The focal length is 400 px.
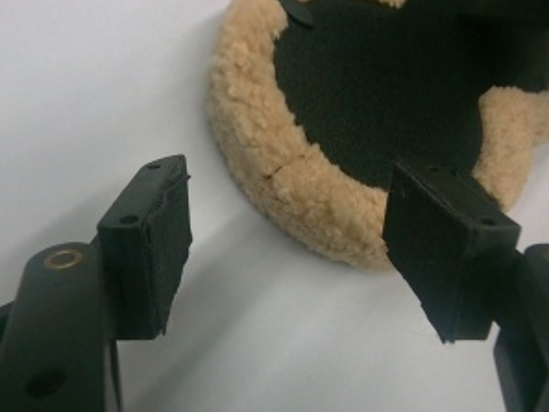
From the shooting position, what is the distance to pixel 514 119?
0.170 metres

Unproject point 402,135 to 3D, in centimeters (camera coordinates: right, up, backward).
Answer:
(4.7, 2.6, -14.8)

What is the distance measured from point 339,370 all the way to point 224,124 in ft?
0.304

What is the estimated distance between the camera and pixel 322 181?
0.428 ft

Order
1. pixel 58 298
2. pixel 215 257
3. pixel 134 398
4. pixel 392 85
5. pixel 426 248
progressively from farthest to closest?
pixel 392 85 > pixel 215 257 > pixel 134 398 > pixel 426 248 > pixel 58 298

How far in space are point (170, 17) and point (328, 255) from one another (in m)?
0.116

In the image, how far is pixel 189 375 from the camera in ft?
0.392

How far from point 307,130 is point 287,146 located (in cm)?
1.2

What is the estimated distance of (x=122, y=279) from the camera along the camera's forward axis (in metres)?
0.077

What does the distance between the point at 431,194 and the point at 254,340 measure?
0.246 feet

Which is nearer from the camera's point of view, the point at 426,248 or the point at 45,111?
the point at 426,248

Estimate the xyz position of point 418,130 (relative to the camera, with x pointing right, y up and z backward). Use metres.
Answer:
(0.055, 0.029, -0.154)

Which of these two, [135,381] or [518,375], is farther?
[135,381]

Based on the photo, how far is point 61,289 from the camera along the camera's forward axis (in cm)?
6.5

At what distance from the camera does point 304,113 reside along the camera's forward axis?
13.9cm

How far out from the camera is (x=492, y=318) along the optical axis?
0.267ft

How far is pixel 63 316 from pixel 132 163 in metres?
0.085

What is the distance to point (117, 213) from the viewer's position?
78 millimetres

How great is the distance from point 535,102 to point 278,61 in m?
0.121

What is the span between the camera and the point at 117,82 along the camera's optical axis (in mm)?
145

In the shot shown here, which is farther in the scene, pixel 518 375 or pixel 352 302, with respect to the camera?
pixel 352 302

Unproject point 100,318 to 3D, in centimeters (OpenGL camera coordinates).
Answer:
(-2.6, -1.7, -6.0)

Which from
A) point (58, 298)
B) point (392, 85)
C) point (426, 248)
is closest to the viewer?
point (58, 298)
